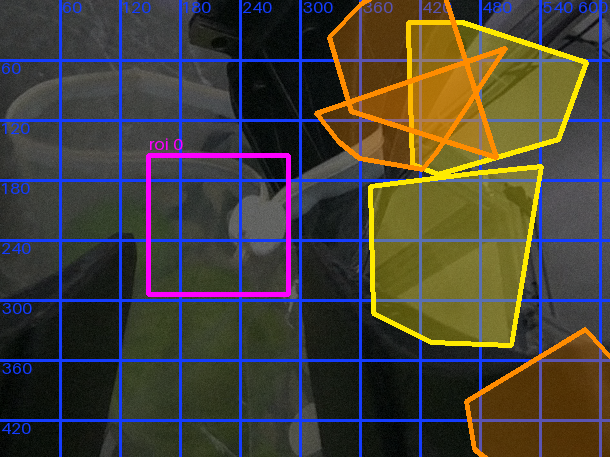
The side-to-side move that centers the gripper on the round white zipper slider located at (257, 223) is 4mm to the right.
